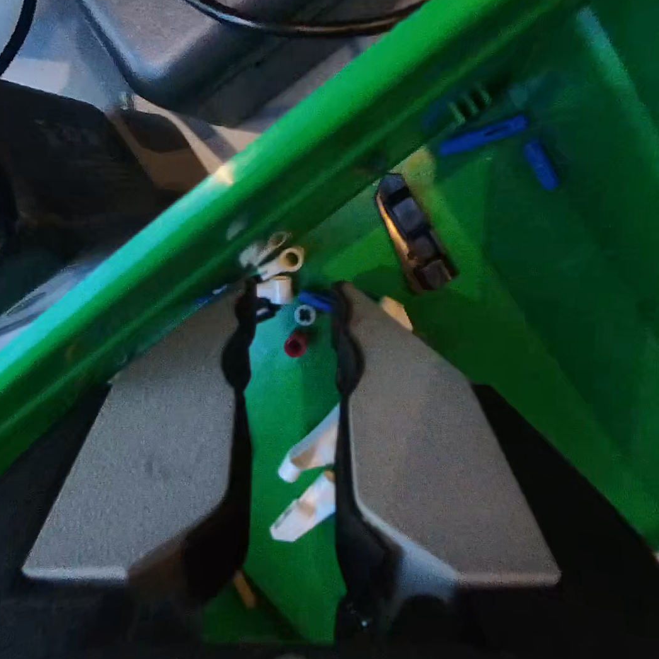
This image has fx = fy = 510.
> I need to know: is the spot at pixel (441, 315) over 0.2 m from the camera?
No.
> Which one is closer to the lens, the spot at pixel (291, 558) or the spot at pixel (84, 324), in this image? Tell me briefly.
Closer: the spot at pixel (84, 324)
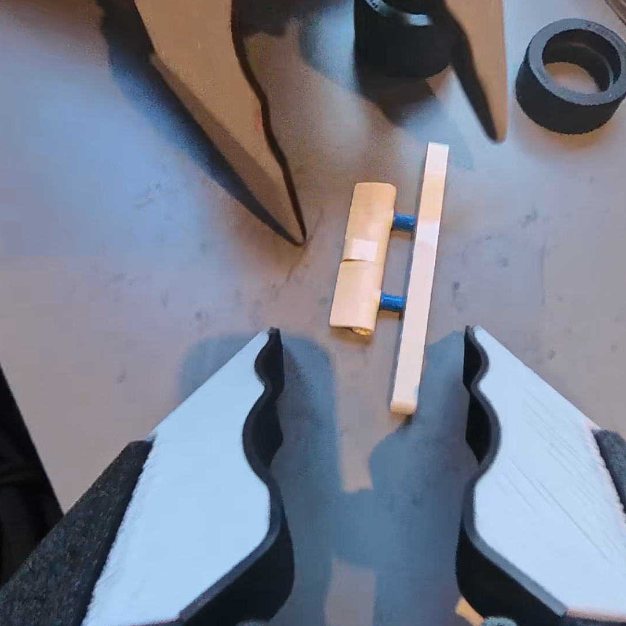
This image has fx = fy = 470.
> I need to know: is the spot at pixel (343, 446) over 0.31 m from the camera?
No.
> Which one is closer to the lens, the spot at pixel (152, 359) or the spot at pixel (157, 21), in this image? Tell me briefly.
Closer: the spot at pixel (157, 21)
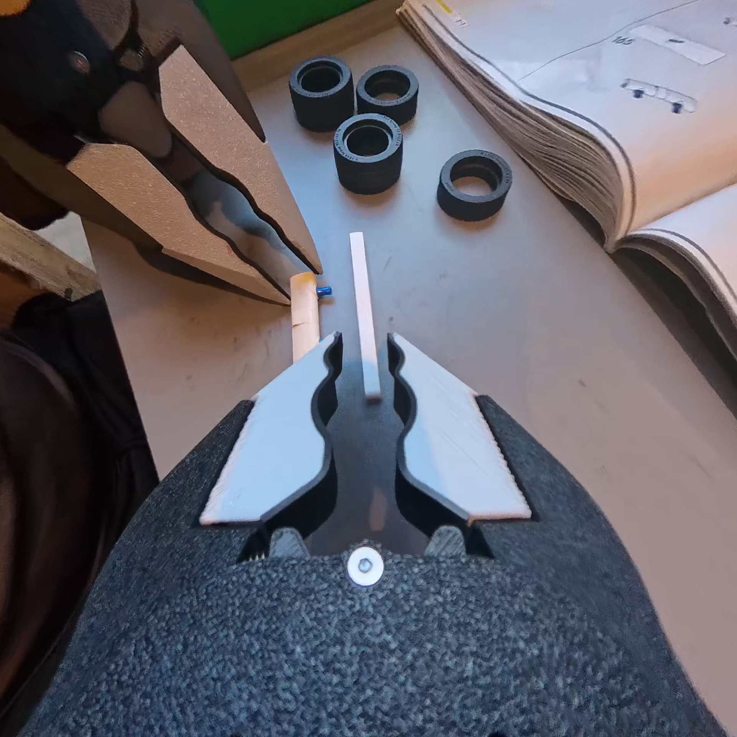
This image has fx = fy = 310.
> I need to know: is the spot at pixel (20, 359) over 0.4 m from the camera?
No.
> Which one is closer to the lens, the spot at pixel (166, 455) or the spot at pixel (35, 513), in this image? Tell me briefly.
Closer: the spot at pixel (166, 455)
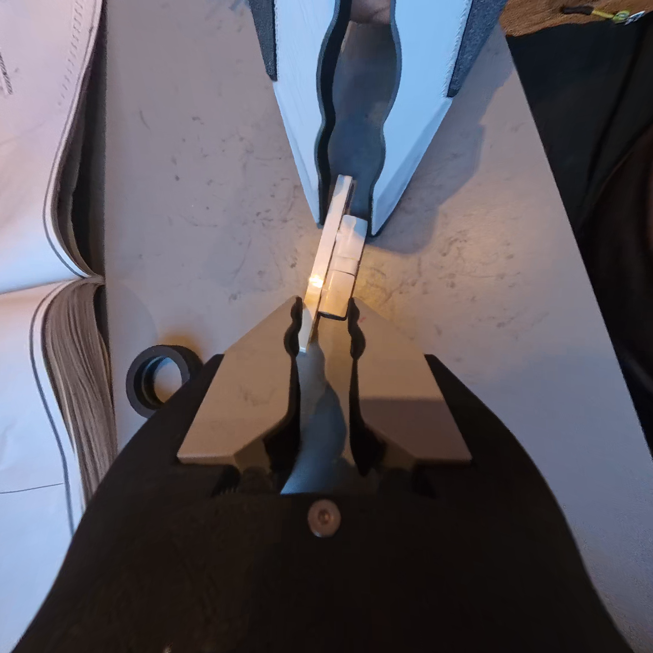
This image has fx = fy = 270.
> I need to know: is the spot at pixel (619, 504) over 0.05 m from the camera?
Yes.
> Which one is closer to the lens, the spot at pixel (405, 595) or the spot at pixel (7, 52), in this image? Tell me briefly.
Closer: the spot at pixel (405, 595)
